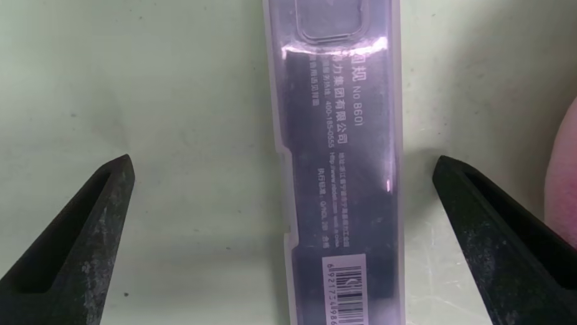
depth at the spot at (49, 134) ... 0.12 m.
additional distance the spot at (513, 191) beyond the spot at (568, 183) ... 0.03 m.
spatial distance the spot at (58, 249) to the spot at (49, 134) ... 0.06 m.
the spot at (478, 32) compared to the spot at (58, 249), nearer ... The spot at (58, 249).
